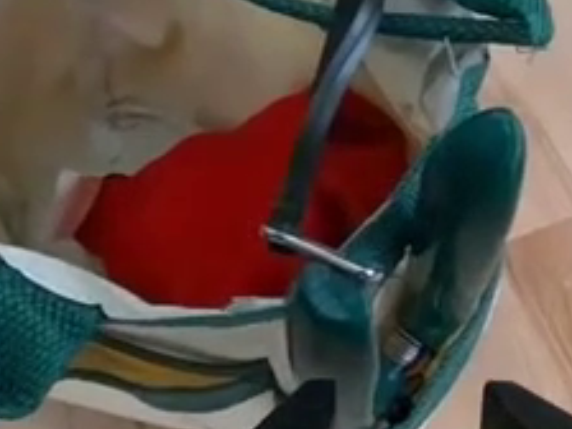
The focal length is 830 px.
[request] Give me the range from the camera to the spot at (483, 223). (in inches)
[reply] 5 inches
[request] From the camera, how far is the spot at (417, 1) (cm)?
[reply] 18 centimeters
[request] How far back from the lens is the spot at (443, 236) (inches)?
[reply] 6 inches
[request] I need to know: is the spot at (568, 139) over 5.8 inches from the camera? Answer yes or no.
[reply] yes
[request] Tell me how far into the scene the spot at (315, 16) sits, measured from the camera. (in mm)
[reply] 193 millimeters
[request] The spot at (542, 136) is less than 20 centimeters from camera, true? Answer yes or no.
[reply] no
